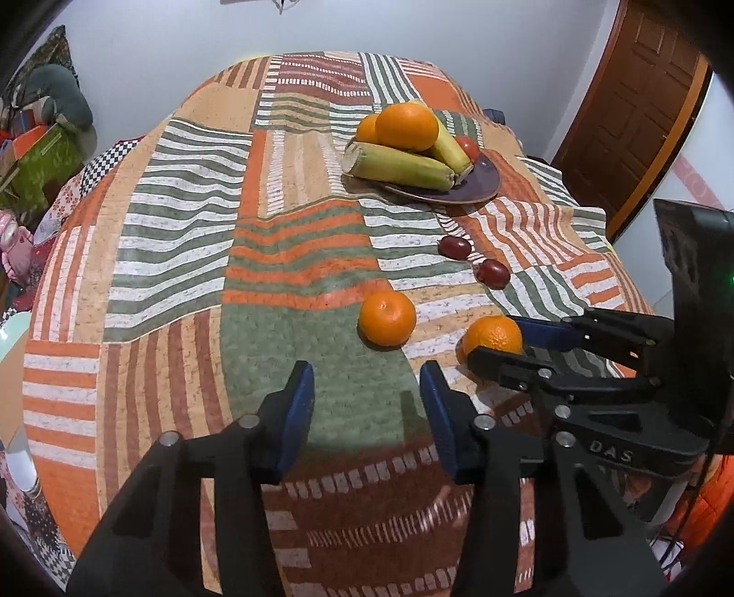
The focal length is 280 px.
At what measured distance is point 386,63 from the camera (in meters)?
0.50

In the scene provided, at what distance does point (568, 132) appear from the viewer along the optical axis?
1473mm

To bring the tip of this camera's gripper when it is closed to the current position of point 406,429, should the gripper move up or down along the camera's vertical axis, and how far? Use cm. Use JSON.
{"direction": "down", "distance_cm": 3.3}

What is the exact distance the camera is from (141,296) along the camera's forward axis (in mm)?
177

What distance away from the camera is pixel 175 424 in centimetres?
12.4

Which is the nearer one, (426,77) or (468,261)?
(468,261)

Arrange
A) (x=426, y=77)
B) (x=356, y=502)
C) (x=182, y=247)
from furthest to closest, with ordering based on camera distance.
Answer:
(x=426, y=77) → (x=182, y=247) → (x=356, y=502)

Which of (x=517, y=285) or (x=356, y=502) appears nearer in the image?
(x=356, y=502)

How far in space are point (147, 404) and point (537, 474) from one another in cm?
20.2

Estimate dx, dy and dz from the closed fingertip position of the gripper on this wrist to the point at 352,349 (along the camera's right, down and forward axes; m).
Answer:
(-0.010, -0.002, 0.040)

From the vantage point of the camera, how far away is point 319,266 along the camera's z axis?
207mm

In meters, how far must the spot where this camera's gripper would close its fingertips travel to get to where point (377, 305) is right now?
0.05

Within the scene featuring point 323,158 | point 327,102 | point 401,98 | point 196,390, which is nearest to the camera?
point 196,390

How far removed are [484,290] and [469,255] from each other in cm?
3.9

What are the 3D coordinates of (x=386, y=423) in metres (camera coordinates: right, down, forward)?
(0.009, 0.065, 0.134)

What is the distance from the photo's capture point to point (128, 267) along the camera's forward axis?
0.18 metres

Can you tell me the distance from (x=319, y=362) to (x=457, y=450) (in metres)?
0.10

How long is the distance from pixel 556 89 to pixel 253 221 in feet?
7.30

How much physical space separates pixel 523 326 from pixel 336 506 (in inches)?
5.96

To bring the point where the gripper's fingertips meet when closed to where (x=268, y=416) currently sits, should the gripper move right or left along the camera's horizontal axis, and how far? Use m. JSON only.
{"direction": "left", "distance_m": 0.032}

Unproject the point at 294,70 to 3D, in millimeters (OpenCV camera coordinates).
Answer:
(-136, -415, 383)

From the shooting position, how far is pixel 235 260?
193 millimetres

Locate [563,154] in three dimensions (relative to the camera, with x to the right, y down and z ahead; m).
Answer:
(1.534, -1.110, 1.617)

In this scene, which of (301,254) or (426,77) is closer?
(301,254)

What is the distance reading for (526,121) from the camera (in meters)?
1.47

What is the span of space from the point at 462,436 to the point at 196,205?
0.29 meters

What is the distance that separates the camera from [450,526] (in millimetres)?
100
